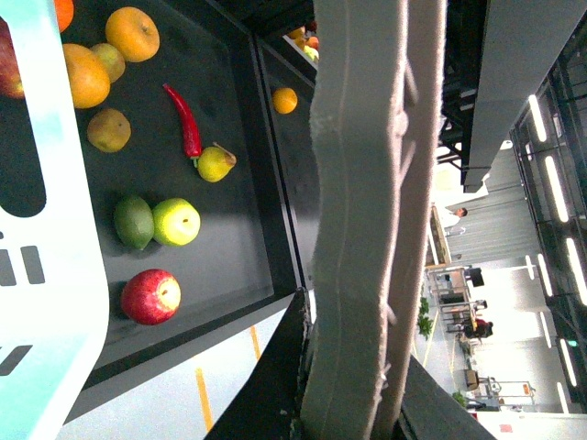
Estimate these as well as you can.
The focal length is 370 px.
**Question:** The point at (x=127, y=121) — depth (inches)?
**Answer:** ~21.9 in

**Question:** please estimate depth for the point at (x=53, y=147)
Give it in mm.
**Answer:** ~201 mm

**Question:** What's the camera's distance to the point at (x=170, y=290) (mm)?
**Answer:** ~523 mm

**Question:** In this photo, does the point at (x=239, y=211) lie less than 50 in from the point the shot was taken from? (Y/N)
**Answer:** Y

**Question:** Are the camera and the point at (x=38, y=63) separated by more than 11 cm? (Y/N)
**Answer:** Y

